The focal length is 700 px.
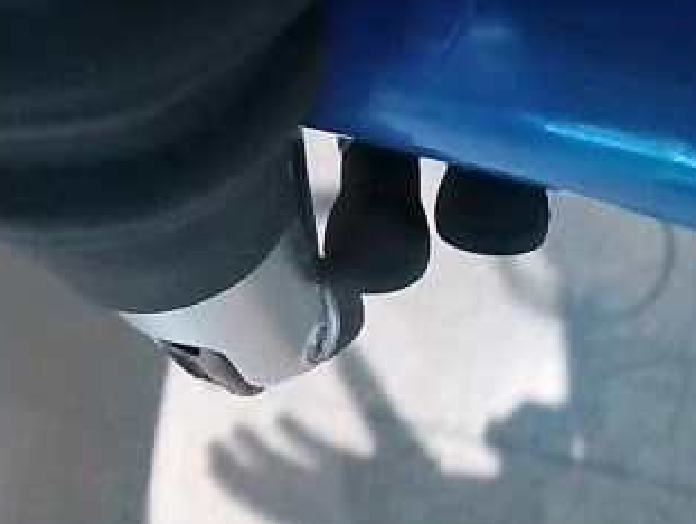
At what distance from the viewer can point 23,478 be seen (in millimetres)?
469

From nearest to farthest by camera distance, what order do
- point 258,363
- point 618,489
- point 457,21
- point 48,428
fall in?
point 457,21
point 258,363
point 618,489
point 48,428

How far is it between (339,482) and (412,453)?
0.047 meters

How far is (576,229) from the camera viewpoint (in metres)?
0.391

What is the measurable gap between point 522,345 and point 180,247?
1.123 feet

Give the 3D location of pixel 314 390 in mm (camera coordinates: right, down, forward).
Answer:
(-20, 77, 426)

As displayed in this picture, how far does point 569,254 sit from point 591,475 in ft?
0.408

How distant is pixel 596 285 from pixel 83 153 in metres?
0.362

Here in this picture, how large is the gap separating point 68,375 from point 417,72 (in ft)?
1.413

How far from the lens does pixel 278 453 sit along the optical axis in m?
0.428

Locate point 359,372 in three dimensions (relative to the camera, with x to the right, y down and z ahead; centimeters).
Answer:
(0.7, 6.6, 41.9)

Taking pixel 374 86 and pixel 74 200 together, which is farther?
pixel 374 86

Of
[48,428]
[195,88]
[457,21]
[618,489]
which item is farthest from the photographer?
[48,428]

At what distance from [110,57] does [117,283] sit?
0.032 metres

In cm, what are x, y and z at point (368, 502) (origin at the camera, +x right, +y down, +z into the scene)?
(1.2, 14.0, 41.1)

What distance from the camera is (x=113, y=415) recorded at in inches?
18.06

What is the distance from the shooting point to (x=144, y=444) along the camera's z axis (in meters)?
0.452

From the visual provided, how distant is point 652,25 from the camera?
73mm

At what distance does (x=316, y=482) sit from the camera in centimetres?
42.0

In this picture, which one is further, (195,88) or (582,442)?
(582,442)

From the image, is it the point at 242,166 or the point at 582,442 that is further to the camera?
the point at 582,442

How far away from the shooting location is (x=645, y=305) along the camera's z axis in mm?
381

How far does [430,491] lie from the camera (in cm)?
40.3
